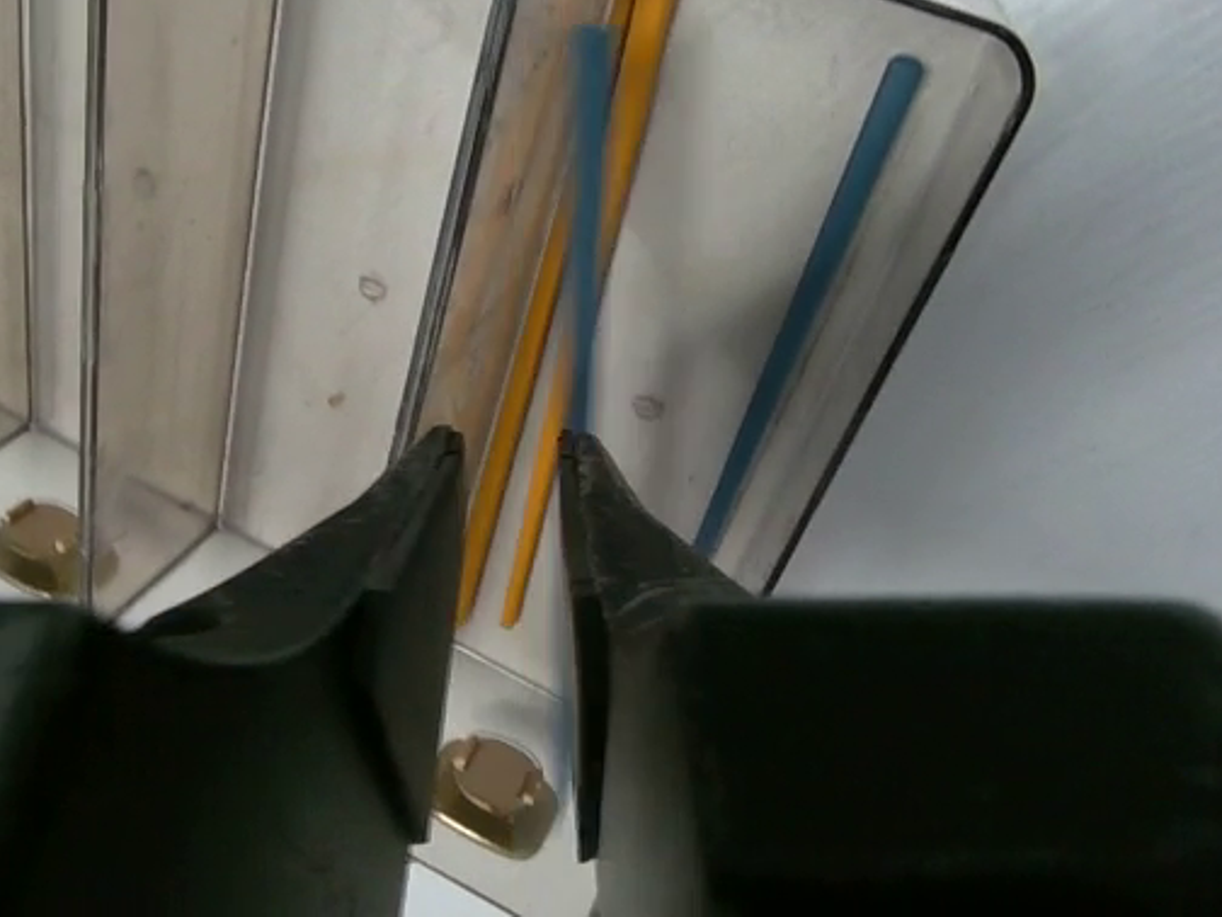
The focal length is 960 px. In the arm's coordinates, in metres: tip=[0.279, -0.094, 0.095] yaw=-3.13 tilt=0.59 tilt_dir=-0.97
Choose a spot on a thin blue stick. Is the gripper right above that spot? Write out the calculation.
Thin blue stick: at (905, 73)
Where the gripper would land: (653, 277)
Offset right in the image ≈ 0.050 m
Offset up in the image ≈ 0.049 m
Image right, in the arm's axes = (cos(yaw), sin(yaw)) = (cos(-3.13), sin(-3.13)) = (-1.000, -0.012)
Image up, in the arm's axes = (-sin(yaw), cos(yaw)) = (0.012, -1.000)
Move = offset right * image right + offset up * image up = 0.050 * (-1.000, -0.012) + 0.049 * (0.012, -1.000) = (-0.049, -0.050) m
Goal = tip + move = (0.279, -0.094) + (-0.049, -0.050) = (0.230, -0.144) m
Distance to move = sqrt((-0.049)^2 + (-0.050)^2) = 0.070 m
Lined up (within 0.02 m)? 0.070 >= 0.02, so no
